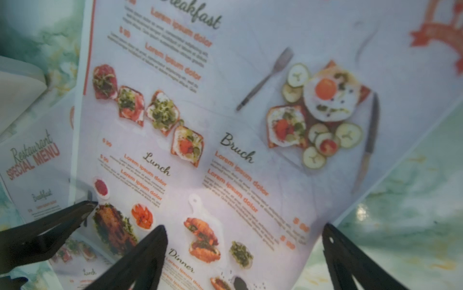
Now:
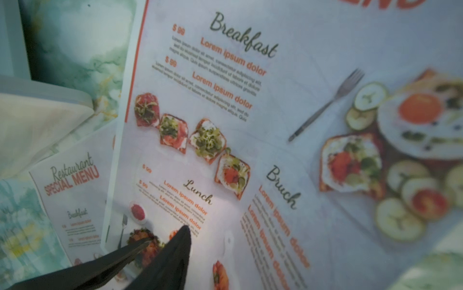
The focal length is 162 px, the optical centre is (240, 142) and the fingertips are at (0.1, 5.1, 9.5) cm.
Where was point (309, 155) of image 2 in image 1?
[257, 121]
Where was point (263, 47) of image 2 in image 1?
[208, 18]
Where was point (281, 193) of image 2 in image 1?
[238, 153]
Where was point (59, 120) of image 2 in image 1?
[13, 96]
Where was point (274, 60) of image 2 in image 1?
[218, 31]
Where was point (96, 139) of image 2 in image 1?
[53, 115]
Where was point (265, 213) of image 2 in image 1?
[226, 171]
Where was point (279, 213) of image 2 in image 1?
[240, 168]
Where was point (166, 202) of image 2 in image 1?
[127, 176]
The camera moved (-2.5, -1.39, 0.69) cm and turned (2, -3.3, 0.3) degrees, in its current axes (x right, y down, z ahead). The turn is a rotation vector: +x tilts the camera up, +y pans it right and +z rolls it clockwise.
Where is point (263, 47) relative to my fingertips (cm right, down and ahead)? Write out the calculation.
In image 1: (208, 18)
Lens distortion: small
Corrected for the turn = (208, 18) rotated by (-2, 3.3, -0.3) degrees = (218, 28)
Disparity in x = 218 − 263 = -45 px
Pixels from centre = 218 − 240 = -22 px
Depth = (focal length × move right − pixels from centre × move ahead) ÷ disparity = (162 × (-2.5) − (-22) × 0.69) ÷ (-45) = (-405 − (-15.18)) ÷ (-45) = -389.82 ÷ (-45) = 8.7 cm
Right of the camera ≈ 1.2 cm
Down from the camera ≈ -4.7 cm
From the fingertips = (right, down, depth) − fingertips = (1.2, -4.7, 8.7) − (0.1, 5.1, 9.5) = (1.1, -9.8, -0.8) cm
If I closed now, would that point be between the fingertips? no
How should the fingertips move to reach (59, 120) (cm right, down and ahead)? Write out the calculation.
In image 1: (13, 96)
Lens distortion: small
Corrected for the turn = (13, 96) rotated by (-2, 3.3, -0.3) degrees = (40, 106)
Disparity in x = 40 − 59 = -19 px
Pixels from centre = 40 − 240 = -200 px
Depth = (focal length × move right − pixels from centre × move ahead) ÷ disparity = (162 × (-2.5) − (-200) × 0.69) ÷ (-19) = (-405 − (-138)) ÷ (-19) = -267 ÷ (-19) = 14.1 cm
Right of the camera ≈ -15.8 cm
Down from the camera ≈ -1.7 cm
From the fingertips = (right, down, depth) − fingertips = (-15.8, -1.7, 14.1) − (0.1, 5.1, 9.5) = (-15.9, -6.8, 4.6) cm
If I closed now, would that point be between the fingertips? no
